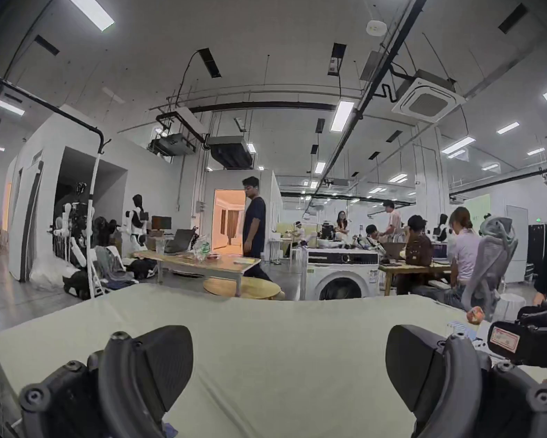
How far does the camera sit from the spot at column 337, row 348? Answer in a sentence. Looking through the camera, the spot at column 337, row 348 is about 0.56 m away.
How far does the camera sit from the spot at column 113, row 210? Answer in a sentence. Looking through the camera, the spot at column 113, row 210 is about 3.84 m away.
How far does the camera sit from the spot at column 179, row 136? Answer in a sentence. Looking through the camera, the spot at column 179, row 136 is about 4.90 m away.
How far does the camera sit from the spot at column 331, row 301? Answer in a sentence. Looking through the camera, the spot at column 331, row 301 is about 1.10 m away.
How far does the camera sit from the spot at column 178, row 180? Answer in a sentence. Looking through the camera, the spot at column 178, row 180 is about 5.87 m away.
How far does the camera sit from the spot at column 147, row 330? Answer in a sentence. Looking through the camera, the spot at column 147, row 330 is about 0.56 m away.
